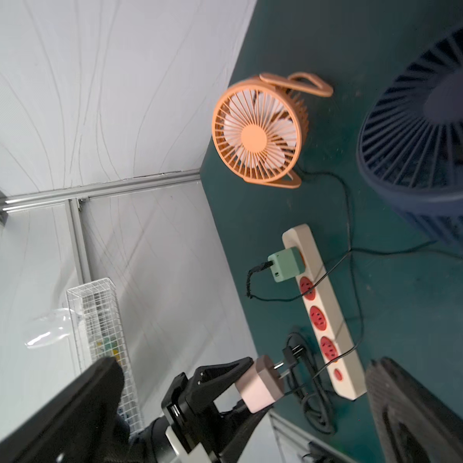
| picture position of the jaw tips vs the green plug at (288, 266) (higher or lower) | lower |
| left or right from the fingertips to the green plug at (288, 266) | right |
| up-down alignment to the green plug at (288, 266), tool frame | down by 13.9 cm |
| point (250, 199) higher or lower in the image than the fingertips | higher |
